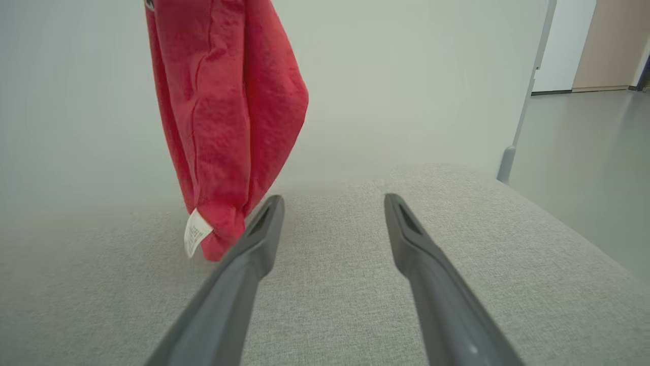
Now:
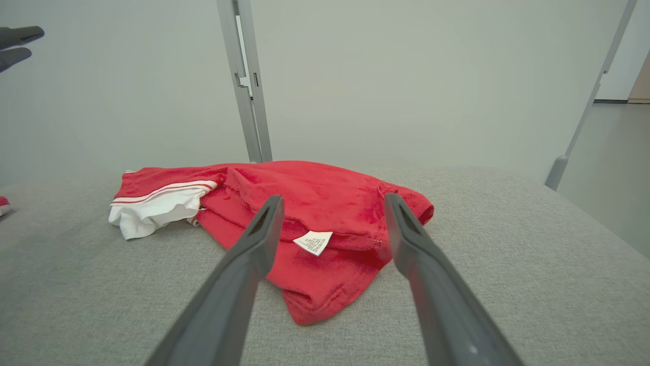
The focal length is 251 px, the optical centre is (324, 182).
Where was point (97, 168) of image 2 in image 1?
[60, 197]
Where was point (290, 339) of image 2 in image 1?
[254, 332]
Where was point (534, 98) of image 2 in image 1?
[478, 97]
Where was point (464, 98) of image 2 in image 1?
[416, 101]
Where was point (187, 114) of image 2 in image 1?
[150, 135]
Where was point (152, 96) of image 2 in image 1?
[113, 120]
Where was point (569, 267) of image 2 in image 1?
[499, 243]
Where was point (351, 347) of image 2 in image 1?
[308, 332]
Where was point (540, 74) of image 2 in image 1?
[480, 75]
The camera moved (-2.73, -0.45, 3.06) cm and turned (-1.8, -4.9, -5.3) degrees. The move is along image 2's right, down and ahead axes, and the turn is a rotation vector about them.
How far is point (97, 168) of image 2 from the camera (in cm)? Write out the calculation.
Same point in image 1: (60, 197)
Lens distortion: too large to triangulate
Estimated depth ≈ 82.2 cm
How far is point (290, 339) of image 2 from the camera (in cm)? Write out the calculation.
Same point in image 1: (254, 332)
Lens distortion: small
Corrected for the turn = (254, 332) rotated by (1.8, 4.9, 5.3) degrees = (265, 313)
Parallax in y = 313 - 339 = -26 px
Pixels from centre = 313 - 182 = 131 px
Depth = (focal length * move down - pixels from centre * move ahead) / parallax = (251 * (-0.45) - 131 * 3.06) / (-26) = (-112.95 - 400.86) / (-26) = -513.81 / (-26) = 19.8 cm
